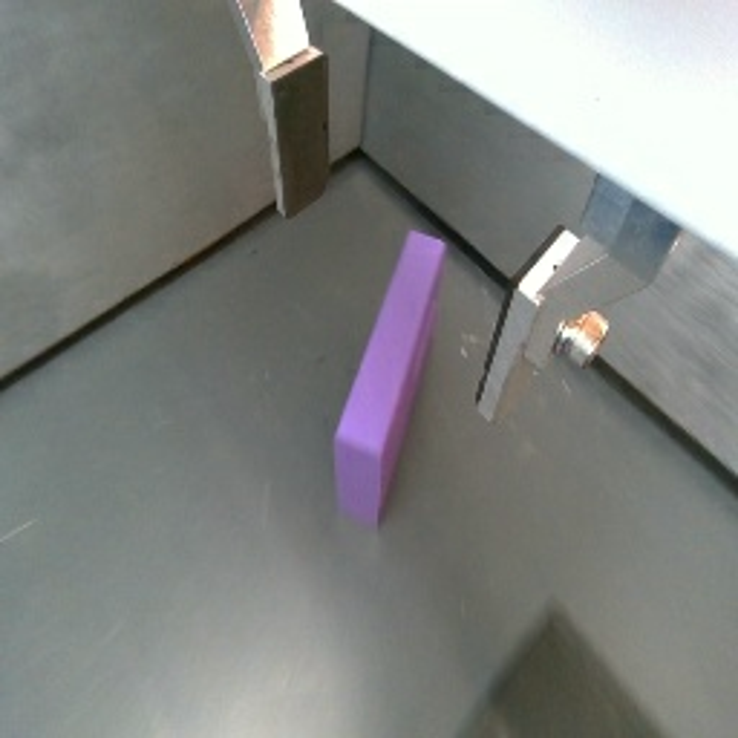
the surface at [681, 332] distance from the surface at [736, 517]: 7.2 cm.
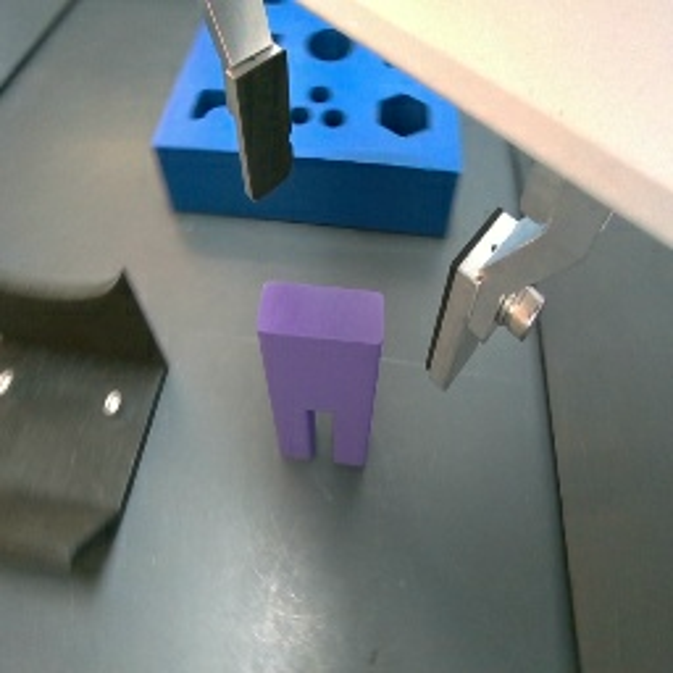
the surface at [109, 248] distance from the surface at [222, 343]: 12.2 cm.
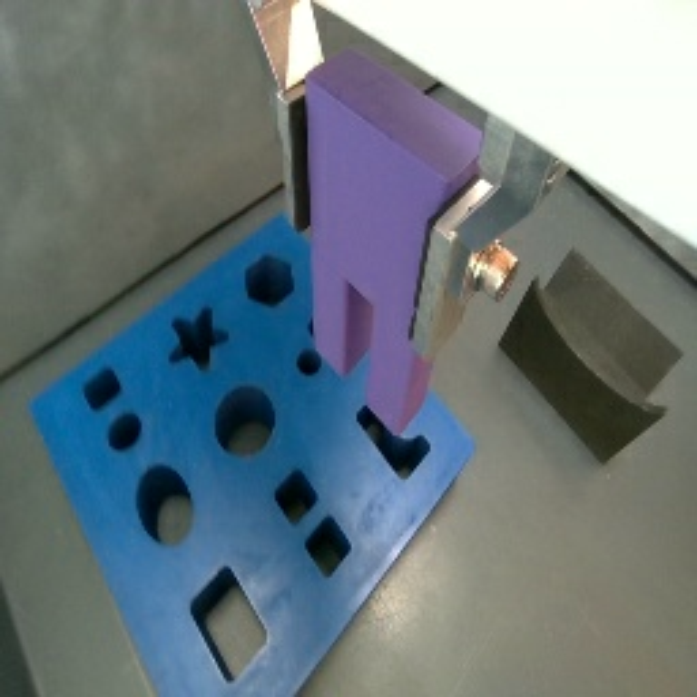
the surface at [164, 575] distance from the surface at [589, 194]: 54.1 cm.
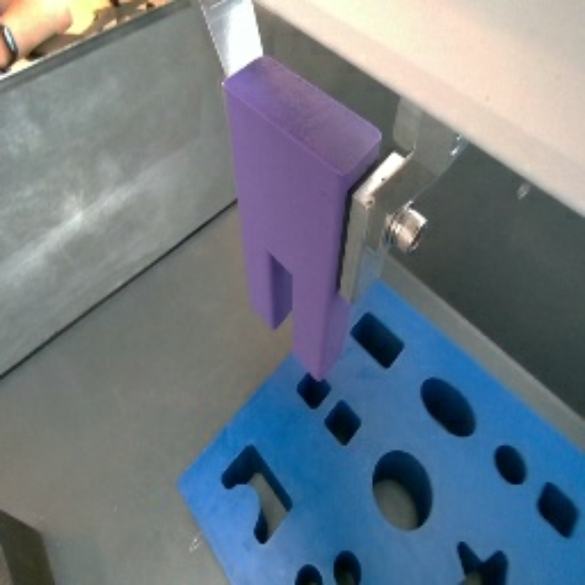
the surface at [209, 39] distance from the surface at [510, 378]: 48.7 cm.
